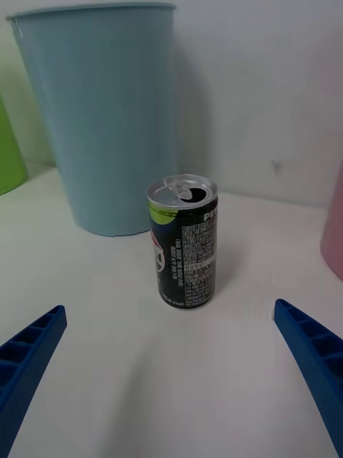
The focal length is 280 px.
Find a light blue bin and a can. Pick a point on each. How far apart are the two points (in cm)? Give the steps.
Light blue bin: at (107, 115), depth: about 26.2 cm
Can: at (184, 250), depth: about 20.3 cm
Offset across the image: about 14.0 cm
Depth offset = 26.2 - 20.3 = 5.9 cm
Distance = sqrt(offset across the image^2 + depth offset^2) = sqrt(14.0^2 + 5.9^2) = 15.2 cm
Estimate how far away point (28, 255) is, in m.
0.323
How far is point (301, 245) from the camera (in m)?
0.304
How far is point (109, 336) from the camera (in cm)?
22.6
